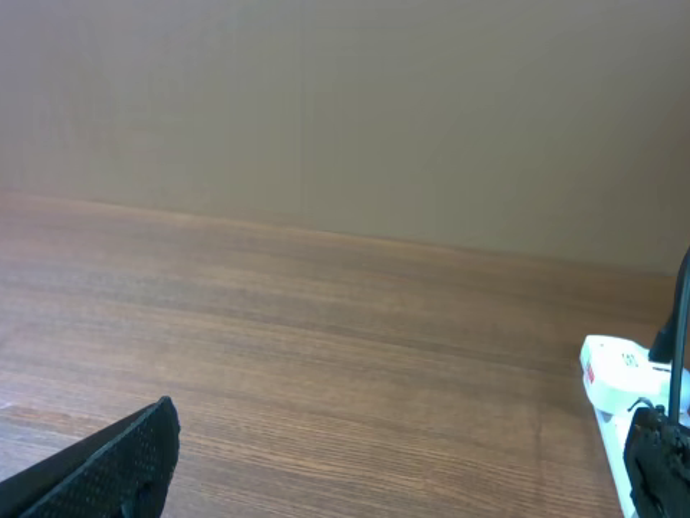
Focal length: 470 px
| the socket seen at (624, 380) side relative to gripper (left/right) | Right. |
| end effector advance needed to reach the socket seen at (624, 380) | 18.8cm. |
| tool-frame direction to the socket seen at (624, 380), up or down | Down. |
